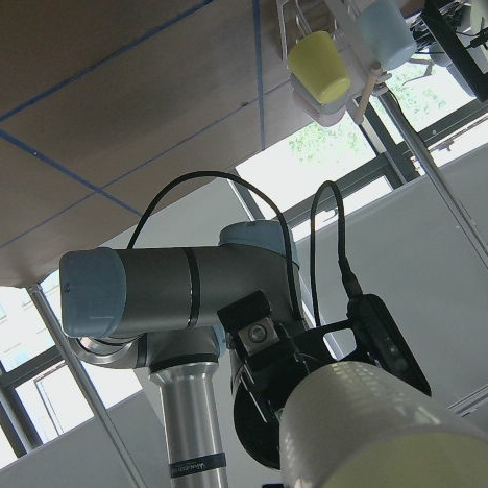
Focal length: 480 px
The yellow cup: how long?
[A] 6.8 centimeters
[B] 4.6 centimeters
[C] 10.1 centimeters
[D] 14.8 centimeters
[C] 10.1 centimeters

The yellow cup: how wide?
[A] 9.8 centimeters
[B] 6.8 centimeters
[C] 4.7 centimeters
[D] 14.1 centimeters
[B] 6.8 centimeters

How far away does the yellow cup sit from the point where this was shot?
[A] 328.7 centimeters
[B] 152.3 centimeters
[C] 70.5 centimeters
[C] 70.5 centimeters

